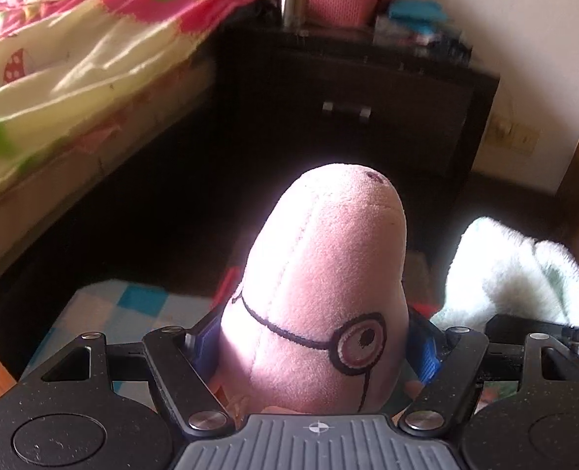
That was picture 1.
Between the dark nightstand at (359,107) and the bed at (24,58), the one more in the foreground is the bed.
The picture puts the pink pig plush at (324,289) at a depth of 93 mm.
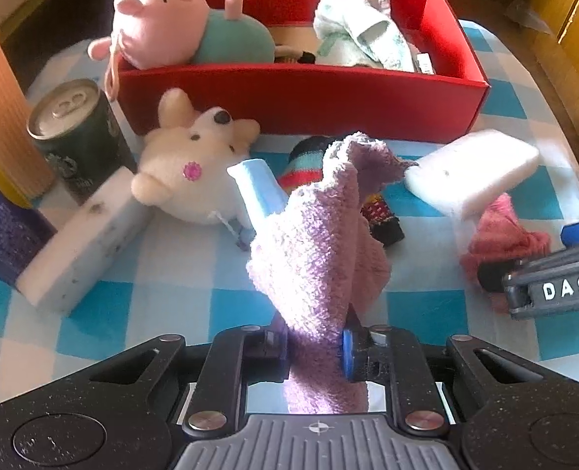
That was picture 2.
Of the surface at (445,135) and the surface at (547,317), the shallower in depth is the surface at (547,317).
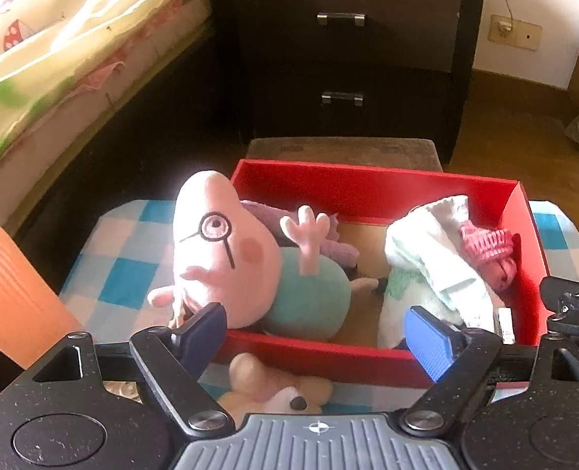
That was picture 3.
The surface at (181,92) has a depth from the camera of 637 mm.
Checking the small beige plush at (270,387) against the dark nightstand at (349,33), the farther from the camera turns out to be the dark nightstand.
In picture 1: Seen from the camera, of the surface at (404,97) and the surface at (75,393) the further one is the surface at (404,97).
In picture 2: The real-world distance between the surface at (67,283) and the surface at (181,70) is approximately 157 mm.
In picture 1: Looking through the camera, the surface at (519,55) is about 799 mm away.
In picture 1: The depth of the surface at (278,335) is 96 mm.
